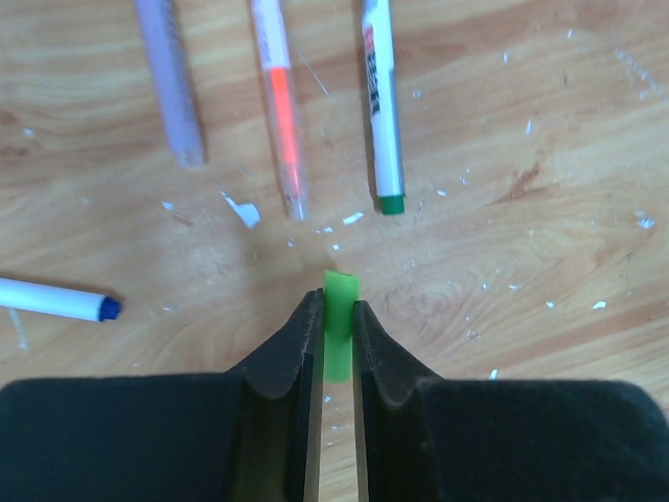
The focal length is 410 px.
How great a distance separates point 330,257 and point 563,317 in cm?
11.3

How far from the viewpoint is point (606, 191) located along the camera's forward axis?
0.180m

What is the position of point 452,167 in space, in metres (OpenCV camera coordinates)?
(0.045, -0.035, 0.166)

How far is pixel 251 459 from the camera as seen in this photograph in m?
0.045

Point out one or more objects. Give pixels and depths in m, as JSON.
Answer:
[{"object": "green cap", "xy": [340, 284], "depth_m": 0.146}]

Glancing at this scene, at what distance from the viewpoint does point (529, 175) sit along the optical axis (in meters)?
0.172

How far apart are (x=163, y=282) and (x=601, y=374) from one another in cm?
20.6

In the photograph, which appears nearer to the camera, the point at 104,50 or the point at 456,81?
the point at 104,50

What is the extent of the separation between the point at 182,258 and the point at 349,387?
0.087m

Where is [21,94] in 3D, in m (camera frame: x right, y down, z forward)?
(-0.109, -0.054, 0.137)

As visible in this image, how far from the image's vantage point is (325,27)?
14.9cm

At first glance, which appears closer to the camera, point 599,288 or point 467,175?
point 467,175

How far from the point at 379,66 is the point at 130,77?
88 mm

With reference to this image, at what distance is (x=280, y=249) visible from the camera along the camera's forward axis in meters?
0.161

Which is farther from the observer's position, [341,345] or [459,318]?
[459,318]

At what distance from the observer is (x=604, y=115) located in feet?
0.567

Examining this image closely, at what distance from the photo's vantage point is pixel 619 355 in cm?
19.7

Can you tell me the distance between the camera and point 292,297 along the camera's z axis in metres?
0.165
